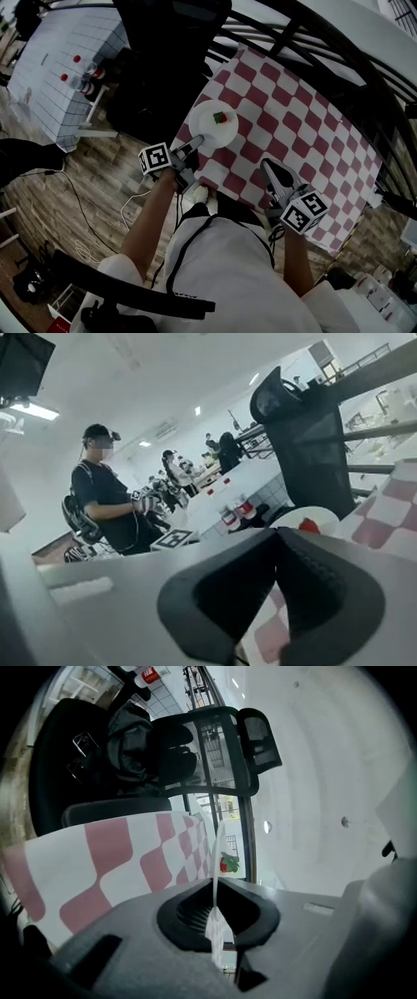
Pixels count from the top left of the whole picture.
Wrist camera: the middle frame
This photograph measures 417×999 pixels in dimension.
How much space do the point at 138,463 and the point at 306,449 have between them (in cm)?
602.5

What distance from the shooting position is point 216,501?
994mm

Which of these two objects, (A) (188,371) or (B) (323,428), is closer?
(B) (323,428)

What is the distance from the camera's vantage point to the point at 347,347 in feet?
10.454

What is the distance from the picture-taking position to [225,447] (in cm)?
261.6

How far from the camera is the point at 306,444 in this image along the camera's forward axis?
24.33 inches

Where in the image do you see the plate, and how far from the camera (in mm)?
(317, 518), 298 mm

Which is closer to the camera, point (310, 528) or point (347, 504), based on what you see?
point (310, 528)

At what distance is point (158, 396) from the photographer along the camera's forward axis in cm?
444.7

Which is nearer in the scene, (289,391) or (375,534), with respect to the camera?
(375,534)

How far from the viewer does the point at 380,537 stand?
0.286 m

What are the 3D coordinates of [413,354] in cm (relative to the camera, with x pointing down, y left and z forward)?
(-31.2, -45.3, 16.3)

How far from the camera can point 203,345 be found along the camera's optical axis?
11.264ft

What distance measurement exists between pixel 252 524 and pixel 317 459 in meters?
0.538

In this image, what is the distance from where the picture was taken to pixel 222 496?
98.4cm

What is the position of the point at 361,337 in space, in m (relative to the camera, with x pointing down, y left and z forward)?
(-4.737, -4.258, 2.857)

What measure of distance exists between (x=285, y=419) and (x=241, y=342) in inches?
171.68

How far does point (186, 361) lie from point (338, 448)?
14.860 ft
